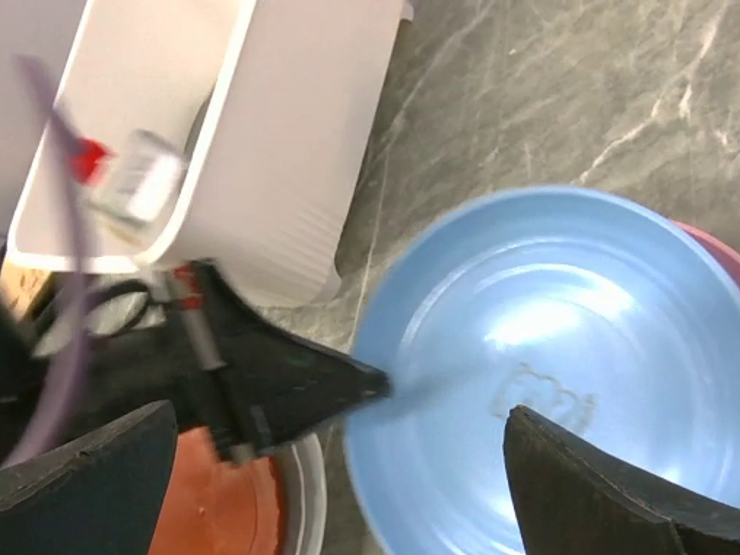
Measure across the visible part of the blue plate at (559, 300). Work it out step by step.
Actual span ≈ 19.2 cm
Edges: (365, 513), (734, 285)
Span in pixels = √((734 − 365)² + (513 − 285)²) = 434 px
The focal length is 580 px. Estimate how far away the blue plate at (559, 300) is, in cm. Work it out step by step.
Distance = focal length × actual span / span in pixels = 580 × 19.2 / 434 = 25.7 cm
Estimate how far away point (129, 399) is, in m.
0.255
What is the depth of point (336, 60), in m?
0.408
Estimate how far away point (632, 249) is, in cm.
22.5
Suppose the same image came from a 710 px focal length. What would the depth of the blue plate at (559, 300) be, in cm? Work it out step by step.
Distance = focal length × actual span / span in pixels = 710 × 19.2 / 434 = 31.4 cm
